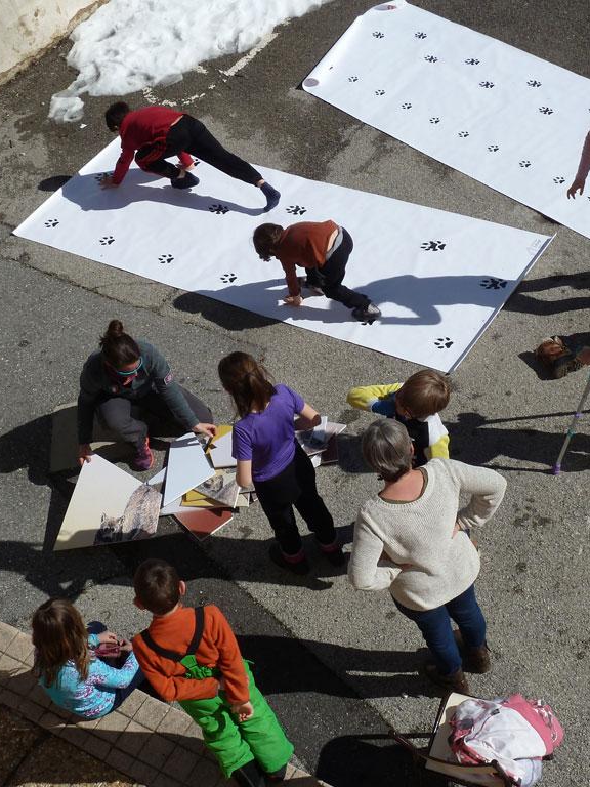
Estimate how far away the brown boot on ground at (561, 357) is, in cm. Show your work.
Opposite edges: (546, 338), (565, 376)
True span ≈ 26.7 cm
Span in the image = √((565 - 546)² + (376 - 338)²) = 42 px
Focal length ≈ 860 px
Depth = focal length × true span / span in the image = 860 × 26.7 / 42 = 546.7 cm
